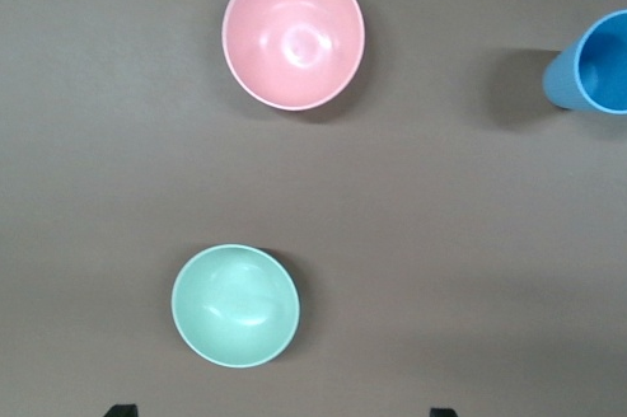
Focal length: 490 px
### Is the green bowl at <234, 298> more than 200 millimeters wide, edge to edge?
nope

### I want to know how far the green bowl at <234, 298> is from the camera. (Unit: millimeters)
566

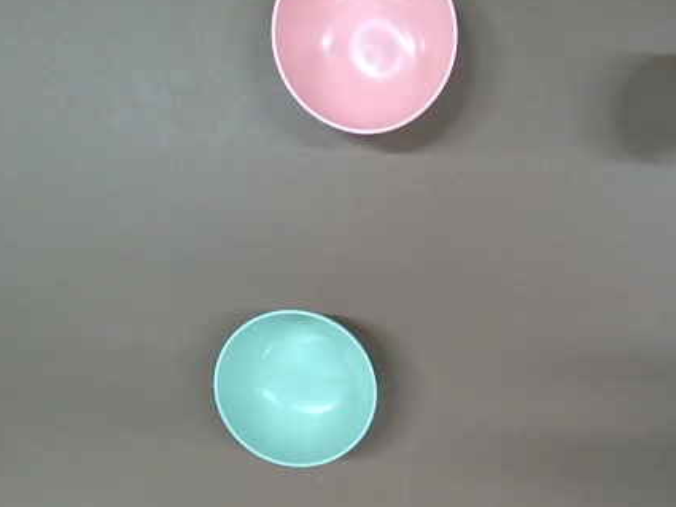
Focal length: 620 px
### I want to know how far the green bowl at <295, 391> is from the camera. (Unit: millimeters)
556

